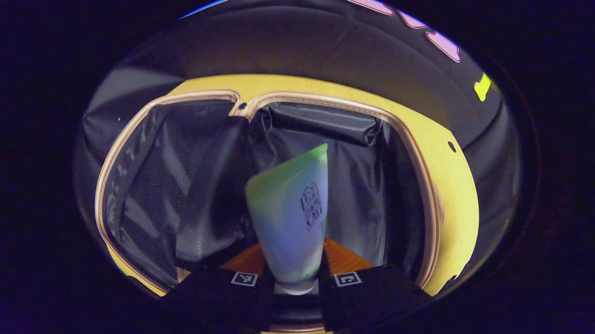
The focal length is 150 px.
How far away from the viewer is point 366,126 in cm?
21.2

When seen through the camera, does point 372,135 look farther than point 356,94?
No

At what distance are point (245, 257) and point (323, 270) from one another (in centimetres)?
5.5

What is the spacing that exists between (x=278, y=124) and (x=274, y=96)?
52 millimetres

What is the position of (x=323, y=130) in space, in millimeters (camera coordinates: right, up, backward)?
(40, 69, -220)

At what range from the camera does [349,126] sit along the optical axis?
0.213m

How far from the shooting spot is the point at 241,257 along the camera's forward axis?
0.276ft

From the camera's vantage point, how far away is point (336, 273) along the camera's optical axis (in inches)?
2.46

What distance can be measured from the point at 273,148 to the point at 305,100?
0.092 meters

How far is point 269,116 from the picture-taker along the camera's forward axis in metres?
0.200

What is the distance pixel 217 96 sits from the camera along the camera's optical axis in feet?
0.575

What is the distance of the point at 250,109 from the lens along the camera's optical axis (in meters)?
0.169

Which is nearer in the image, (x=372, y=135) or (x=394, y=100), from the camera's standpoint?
(x=372, y=135)

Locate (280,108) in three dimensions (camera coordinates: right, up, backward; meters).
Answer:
(-0.023, 0.097, -0.190)

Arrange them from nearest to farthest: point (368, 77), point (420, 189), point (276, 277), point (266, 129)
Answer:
point (276, 277) < point (420, 189) < point (266, 129) < point (368, 77)

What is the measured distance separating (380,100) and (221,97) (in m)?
0.408

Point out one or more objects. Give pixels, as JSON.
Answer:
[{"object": "open suitcase", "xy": [356, 179]}]

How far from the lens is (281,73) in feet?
1.037
